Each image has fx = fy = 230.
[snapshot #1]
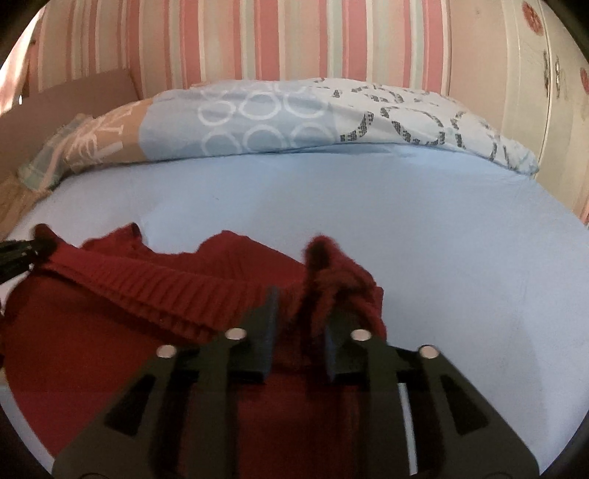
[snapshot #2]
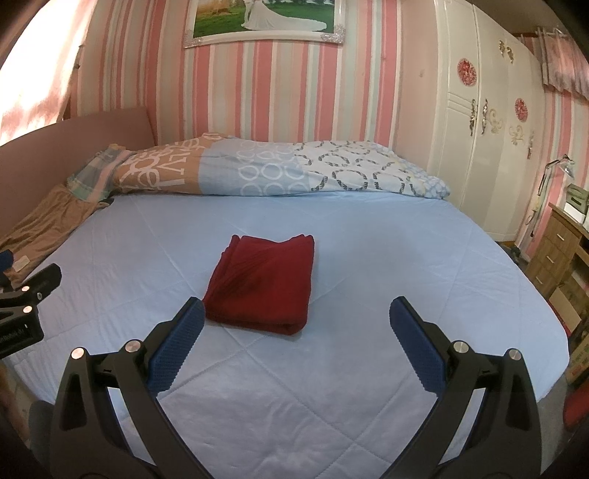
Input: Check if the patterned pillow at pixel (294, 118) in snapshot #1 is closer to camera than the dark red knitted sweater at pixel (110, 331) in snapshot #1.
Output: no
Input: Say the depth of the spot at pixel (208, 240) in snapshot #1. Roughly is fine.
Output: 219 mm
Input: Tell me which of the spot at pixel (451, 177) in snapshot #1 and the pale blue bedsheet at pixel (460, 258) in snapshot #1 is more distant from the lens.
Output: the spot at pixel (451, 177) in snapshot #1
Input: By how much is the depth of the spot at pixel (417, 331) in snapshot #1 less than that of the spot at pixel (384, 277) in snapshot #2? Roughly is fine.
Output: 394 mm
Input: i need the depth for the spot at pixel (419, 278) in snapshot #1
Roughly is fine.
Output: 188 mm
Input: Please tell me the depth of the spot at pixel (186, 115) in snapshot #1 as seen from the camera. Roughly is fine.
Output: 445 mm
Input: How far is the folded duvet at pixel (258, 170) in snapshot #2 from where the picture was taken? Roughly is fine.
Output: 959 mm
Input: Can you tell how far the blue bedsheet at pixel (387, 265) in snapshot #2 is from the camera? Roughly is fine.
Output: 583 mm
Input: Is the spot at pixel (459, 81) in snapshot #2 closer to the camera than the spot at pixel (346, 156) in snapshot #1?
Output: no
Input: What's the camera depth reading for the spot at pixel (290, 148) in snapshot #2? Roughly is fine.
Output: 1228 mm
